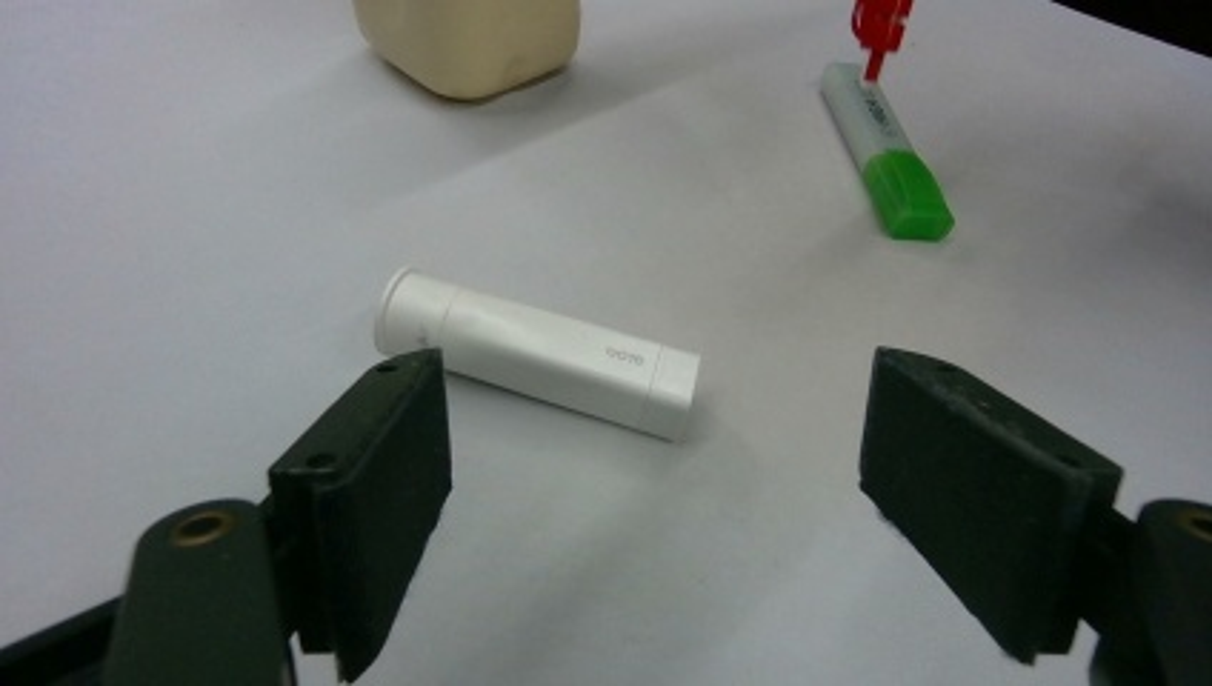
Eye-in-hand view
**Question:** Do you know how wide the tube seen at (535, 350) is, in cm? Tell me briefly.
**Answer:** The tube seen at (535, 350) measures 2.4 cm across.

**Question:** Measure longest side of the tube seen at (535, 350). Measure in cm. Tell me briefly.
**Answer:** In real life, the tube seen at (535, 350) is about 8.8 cm long.

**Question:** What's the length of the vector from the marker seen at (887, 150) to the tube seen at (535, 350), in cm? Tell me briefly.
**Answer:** Between the marker seen at (887, 150) and the tube seen at (535, 350), the distance is 18.6 cm.

